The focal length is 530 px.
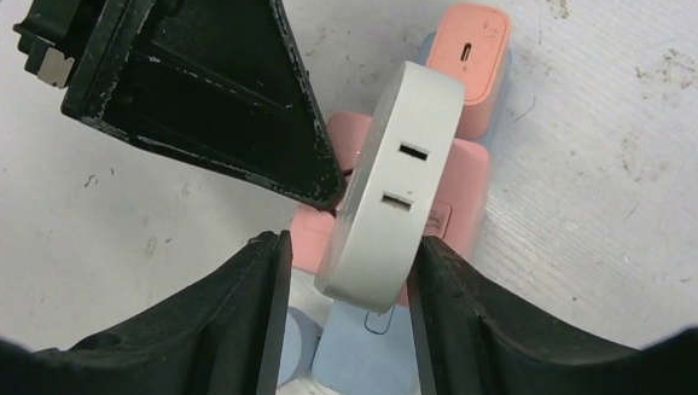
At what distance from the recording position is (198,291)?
0.099 meters

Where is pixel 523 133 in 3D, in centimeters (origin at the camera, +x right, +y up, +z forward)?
(8.7, 3.2, 25.9)

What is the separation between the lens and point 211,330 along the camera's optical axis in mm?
80

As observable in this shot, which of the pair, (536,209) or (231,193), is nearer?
(536,209)

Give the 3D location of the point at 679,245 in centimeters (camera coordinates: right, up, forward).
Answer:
(14.7, -2.2, 23.1)

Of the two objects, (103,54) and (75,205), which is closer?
(103,54)

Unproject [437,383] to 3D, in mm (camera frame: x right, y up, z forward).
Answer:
(17, -37, 104)

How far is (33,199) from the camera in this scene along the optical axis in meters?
0.325

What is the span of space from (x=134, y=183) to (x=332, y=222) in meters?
0.177

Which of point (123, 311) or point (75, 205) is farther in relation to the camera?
point (75, 205)

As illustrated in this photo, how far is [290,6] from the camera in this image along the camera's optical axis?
1.014 ft

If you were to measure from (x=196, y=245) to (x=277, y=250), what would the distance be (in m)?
0.172

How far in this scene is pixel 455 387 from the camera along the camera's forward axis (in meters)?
0.086

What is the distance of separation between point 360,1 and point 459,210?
173 mm

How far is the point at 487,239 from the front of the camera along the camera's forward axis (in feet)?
0.827

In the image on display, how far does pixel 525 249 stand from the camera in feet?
0.810

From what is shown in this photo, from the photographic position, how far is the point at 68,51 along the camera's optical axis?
0.135 m

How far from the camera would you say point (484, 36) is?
0.201 meters

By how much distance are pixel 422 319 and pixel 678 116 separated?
7.60 inches

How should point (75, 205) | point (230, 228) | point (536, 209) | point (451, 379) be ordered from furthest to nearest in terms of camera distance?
point (75, 205) > point (230, 228) > point (536, 209) > point (451, 379)

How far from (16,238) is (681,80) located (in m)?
0.380

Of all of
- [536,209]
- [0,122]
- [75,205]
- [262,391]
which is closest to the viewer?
[262,391]

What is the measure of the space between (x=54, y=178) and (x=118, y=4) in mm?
232
